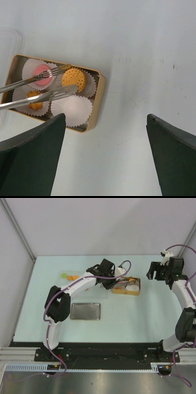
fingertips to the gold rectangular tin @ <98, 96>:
15.4 centimetres
